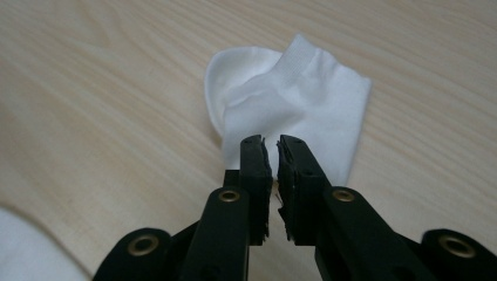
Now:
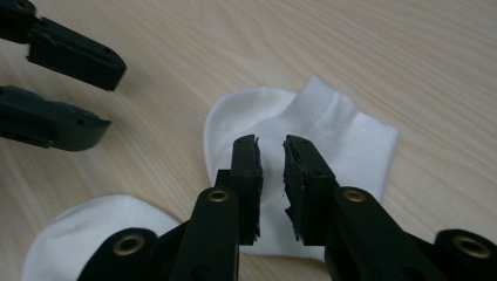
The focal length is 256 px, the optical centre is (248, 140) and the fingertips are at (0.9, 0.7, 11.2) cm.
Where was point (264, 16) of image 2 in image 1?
[123, 5]
